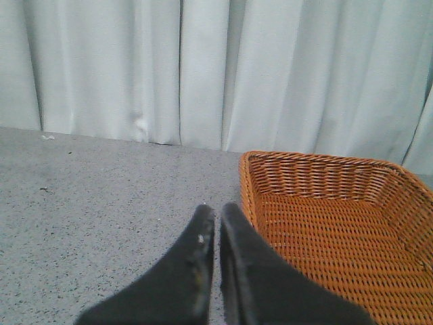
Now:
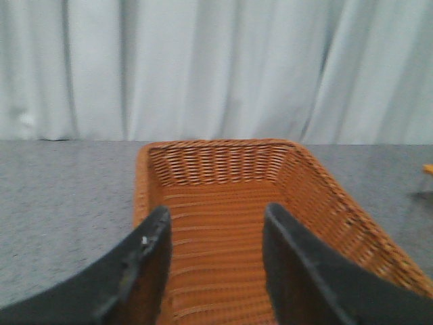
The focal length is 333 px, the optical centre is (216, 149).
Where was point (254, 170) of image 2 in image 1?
[352, 190]
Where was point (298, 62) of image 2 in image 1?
[404, 86]
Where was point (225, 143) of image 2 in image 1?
[322, 158]
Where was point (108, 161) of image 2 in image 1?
[208, 166]
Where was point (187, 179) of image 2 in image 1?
[282, 189]
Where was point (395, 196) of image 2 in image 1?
out of view
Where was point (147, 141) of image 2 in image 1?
[240, 152]
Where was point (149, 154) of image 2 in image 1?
[250, 160]
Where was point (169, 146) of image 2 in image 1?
[267, 156]
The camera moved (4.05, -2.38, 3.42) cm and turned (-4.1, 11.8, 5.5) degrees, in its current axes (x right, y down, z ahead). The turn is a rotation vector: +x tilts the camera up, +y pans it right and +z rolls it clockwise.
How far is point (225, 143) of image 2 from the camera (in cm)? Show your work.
In image 1: (322, 158)
Lens distortion: small
Corrected for the turn = (322, 158) rotated by (4.1, -11.8, -5.5) degrees = (250, 128)
Parallax in x = 250 − 225 = 25 px
Pixels from centre = 250 − 216 = 34 px
Depth = (focal length × move right − pixels from centre × move ahead) ÷ parallax = (333 × 4.05 − 34 × 3.42) ÷ 25 = (1348.65 − 116.28) ÷ 25 = 1232.37 ÷ 25 = 49.3 cm
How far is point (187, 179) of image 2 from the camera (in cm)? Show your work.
In image 1: (282, 189)
Lens distortion: small
Corrected for the turn = (282, 189) rotated by (4.1, -11.8, -5.5) degrees = (215, 161)
Parallax in x = 215 − 187 = 28 px
Pixels from centre = 215 − 216 = -1 px
Depth = (focal length × move right − pixels from centre × move ahead) ÷ parallax = (333 × 4.05 − (-1) × 3.42) ÷ 28 = (1348.65 − (-3.42)) ÷ 28 = 1352.07 ÷ 28 = 48.3 cm
